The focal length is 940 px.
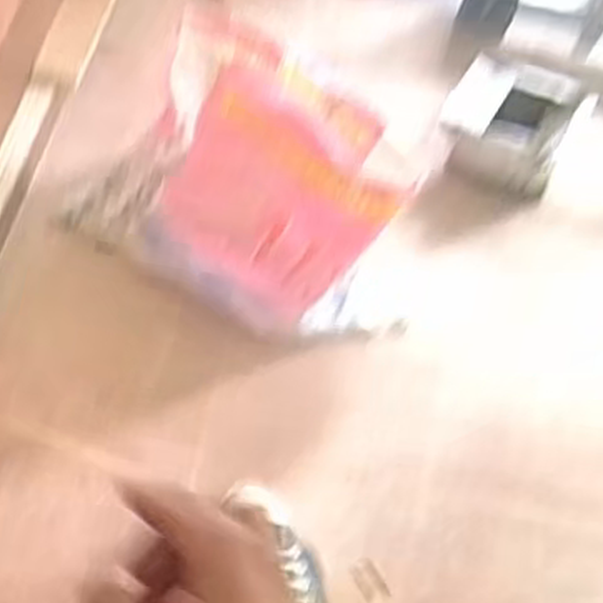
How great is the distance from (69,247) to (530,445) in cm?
59.0

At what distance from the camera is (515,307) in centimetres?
114.3

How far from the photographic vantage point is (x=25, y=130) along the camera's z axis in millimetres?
1180

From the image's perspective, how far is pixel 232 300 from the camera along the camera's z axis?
1.063 metres

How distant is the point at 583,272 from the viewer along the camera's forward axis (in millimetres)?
1179

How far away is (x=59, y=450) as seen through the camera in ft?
3.343

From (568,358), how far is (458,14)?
53.5 centimetres

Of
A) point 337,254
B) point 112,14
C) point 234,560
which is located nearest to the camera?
point 234,560

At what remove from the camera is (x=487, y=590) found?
99.0 cm

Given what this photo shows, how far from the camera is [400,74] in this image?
133.7cm

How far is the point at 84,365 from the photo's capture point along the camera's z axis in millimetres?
1066

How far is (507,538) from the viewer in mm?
1015

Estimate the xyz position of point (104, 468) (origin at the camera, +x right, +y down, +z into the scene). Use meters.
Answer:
(-0.218, 0.185, 1.013)

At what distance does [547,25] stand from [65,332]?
0.834 meters

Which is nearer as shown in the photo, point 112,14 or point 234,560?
point 234,560

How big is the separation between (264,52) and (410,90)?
26.1cm

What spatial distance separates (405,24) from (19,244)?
2.053ft

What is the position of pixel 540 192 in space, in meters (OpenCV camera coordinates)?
(0.297, -0.133, 1.213)

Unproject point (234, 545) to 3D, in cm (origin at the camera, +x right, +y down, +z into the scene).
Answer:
(-2.3, 8.2, 30.9)

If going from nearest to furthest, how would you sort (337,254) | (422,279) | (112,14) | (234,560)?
(234,560) → (337,254) → (422,279) → (112,14)

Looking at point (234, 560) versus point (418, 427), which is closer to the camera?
point (234, 560)

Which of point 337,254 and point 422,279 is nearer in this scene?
point 337,254

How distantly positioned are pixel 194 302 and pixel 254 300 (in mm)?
101
